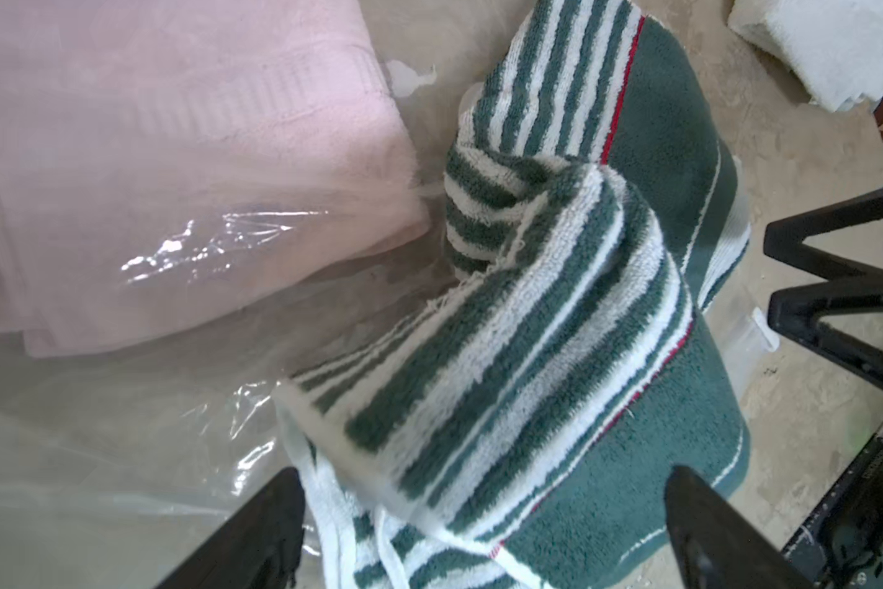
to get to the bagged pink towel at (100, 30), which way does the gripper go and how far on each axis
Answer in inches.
Left: 5.7in / up: 3.5in / forward: 4.4in.
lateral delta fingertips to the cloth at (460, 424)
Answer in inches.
Left: 0.4in.
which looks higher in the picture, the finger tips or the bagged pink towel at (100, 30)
The bagged pink towel at (100, 30).
